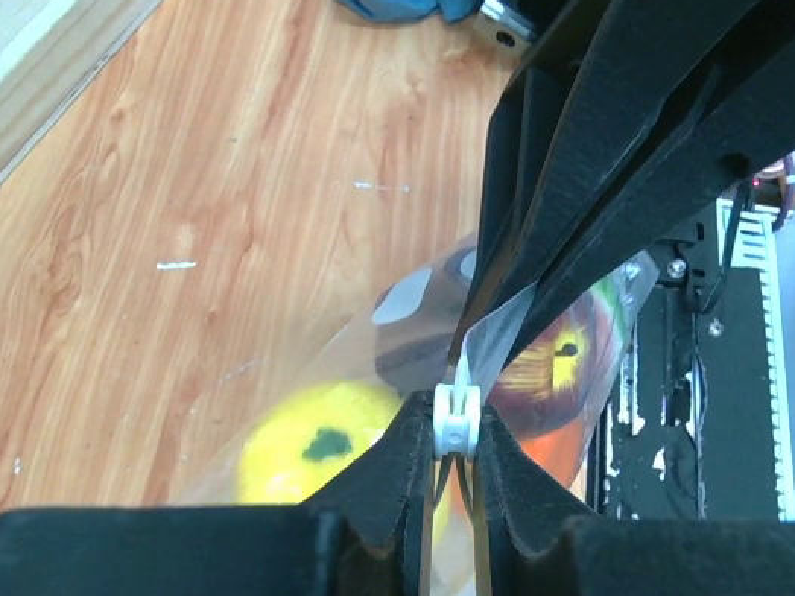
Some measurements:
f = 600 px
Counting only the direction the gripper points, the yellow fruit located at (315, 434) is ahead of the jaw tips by 21 mm.
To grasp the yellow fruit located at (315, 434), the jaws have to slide left.
